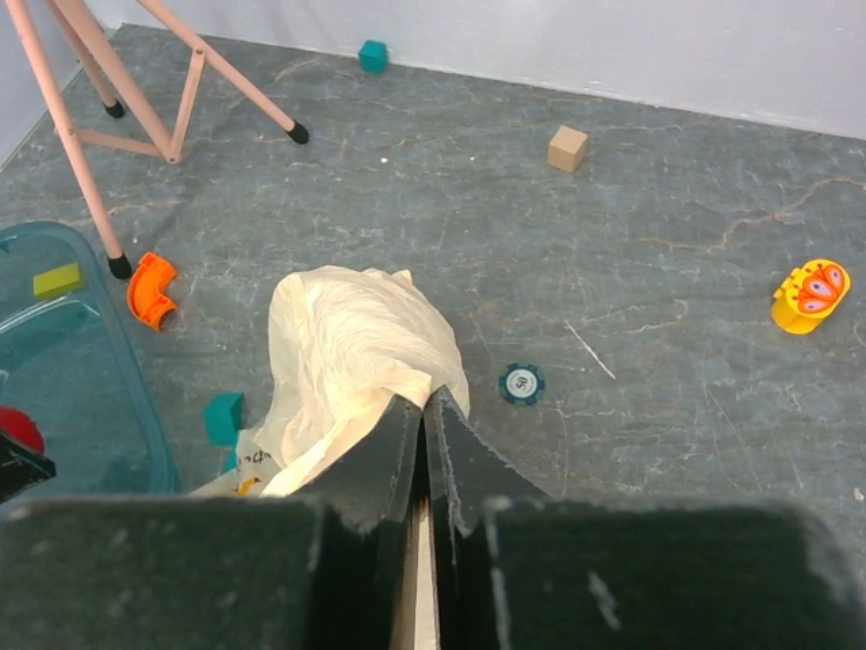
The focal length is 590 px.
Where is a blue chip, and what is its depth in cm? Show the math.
Location: (521, 379)
Opposite edges: (499, 383), (544, 383)
Apparent size = 544 - 499 = 45 px
Real size ≈ 3.9 cm
Depth = focal length × real size / apparent size = 590 × 3.9 / 45 = 51.1 cm
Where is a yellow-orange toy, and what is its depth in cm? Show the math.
Location: (812, 291)
Opposite edges: (782, 328), (835, 263)
Apparent size = √((835 - 782)² + (328 - 263)²) = 84 px
Real size ≈ 7.0 cm
Depth = focal length × real size / apparent size = 590 × 7.0 / 84 = 49.2 cm
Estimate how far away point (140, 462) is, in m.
0.523
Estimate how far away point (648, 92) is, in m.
0.642
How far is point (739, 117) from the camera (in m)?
0.625
